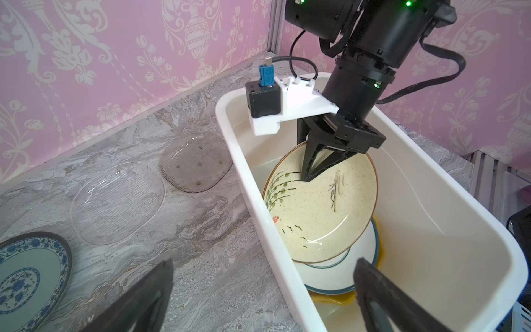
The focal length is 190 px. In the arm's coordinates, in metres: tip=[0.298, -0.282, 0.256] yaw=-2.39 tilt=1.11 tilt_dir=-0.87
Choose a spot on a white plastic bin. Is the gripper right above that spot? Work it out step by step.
White plastic bin: at (454, 262)
Going straight down, the gripper lands at: (249, 297)
Error right in the picture ≈ 0.237 m
Error up in the picture ≈ 0.026 m
Picture right, in the arm's axes = (cos(yaw), sin(yaw)) = (cos(-2.39), sin(-2.39)) = (-0.731, -0.683)
Picture up, in the arm's axes = (-sin(yaw), cos(yaw)) = (0.683, -0.731)
Move = error right * picture right + error up * picture up = 0.237 * (-0.731, -0.683) + 0.026 * (0.683, -0.731) = (-0.155, -0.181) m
Goal = tip + move = (0.298, -0.282) + (-0.155, -0.181) = (0.143, -0.463) m
Distance to move = sqrt((-0.155)^2 + (-0.181)^2) = 0.238 m
Lined up (within 0.02 m)? 0.238 >= 0.02, so no
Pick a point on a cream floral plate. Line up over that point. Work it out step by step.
Cream floral plate: at (321, 211)
Going straight down, the gripper lands at: (249, 297)
Error right in the picture ≈ 0.099 m
Error up in the picture ≈ 0.092 m
Picture right, in the arm's axes = (cos(yaw), sin(yaw)) = (cos(-2.39), sin(-2.39)) = (-0.731, -0.683)
Picture up, in the arm's axes = (-sin(yaw), cos(yaw)) = (0.683, -0.731)
Move = error right * picture right + error up * picture up = 0.099 * (-0.731, -0.683) + 0.092 * (0.683, -0.731) = (-0.010, -0.135) m
Goal = tip + move = (0.298, -0.282) + (-0.010, -0.135) = (0.288, -0.417) m
Distance to move = sqrt((-0.010)^2 + (-0.135)^2) = 0.135 m
Lined up before moving (within 0.02 m)? 0.135 >= 0.02, so no
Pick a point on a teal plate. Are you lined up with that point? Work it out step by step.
Teal plate: at (47, 251)
Going straight down, the gripper lands at: (249, 297)
Error right in the picture ≈ -0.326 m
Error up in the picture ≈ 0.055 m
Picture right, in the arm's axes = (cos(yaw), sin(yaw)) = (cos(-2.39), sin(-2.39)) = (-0.731, -0.683)
Picture up, in the arm's axes = (-sin(yaw), cos(yaw)) = (0.683, -0.731)
Move = error right * picture right + error up * picture up = -0.326 * (-0.731, -0.683) + 0.055 * (0.683, -0.731) = (0.276, 0.182) m
Goal = tip + move = (0.298, -0.282) + (0.276, 0.182) = (0.574, -0.100) m
Distance to move = sqrt(0.276^2 + 0.182^2) = 0.331 m
Lined up (within 0.02 m)? 0.331 >= 0.02, so no
